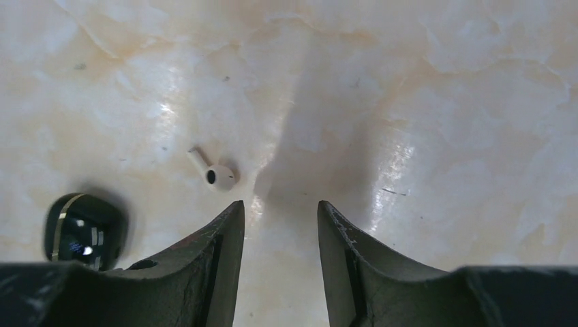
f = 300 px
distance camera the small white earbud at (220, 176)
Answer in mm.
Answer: approx. 158 millimeters
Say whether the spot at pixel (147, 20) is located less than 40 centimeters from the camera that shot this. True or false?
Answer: true
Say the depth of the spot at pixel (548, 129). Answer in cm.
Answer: approx. 13.3 centimeters
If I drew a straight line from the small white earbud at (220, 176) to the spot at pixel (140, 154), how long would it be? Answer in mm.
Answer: approx. 54 millimeters
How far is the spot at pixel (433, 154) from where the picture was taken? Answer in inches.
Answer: approx. 5.7 inches
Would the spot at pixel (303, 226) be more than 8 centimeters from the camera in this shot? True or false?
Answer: true
